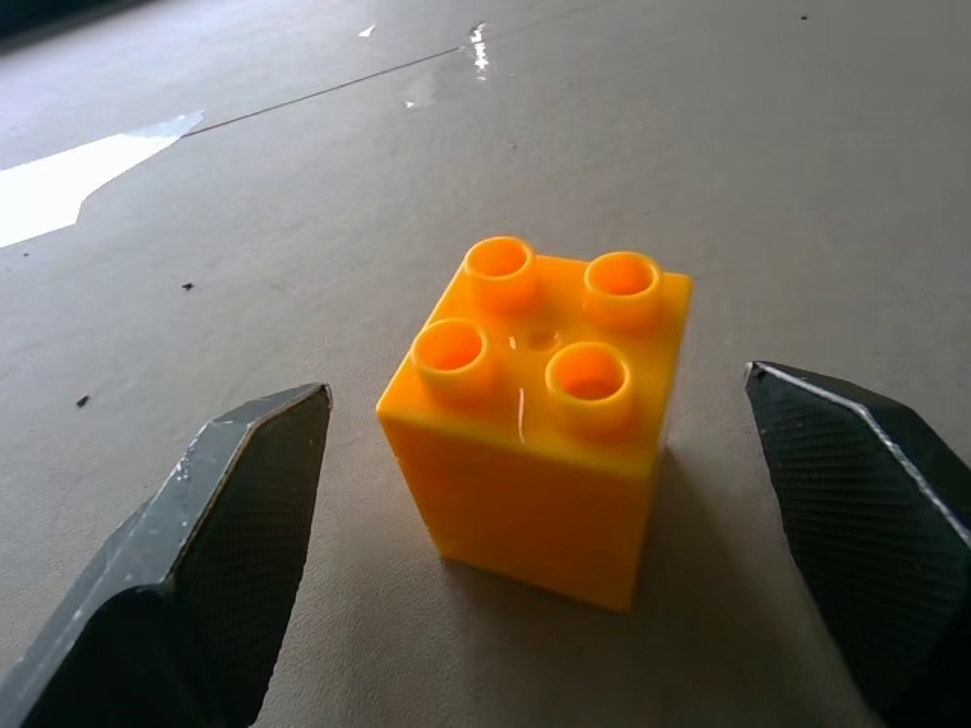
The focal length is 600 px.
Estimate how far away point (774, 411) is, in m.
0.090
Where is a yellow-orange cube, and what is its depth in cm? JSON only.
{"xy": [524, 402], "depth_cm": 7.7}
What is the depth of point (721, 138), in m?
0.167
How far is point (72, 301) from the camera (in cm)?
17.3
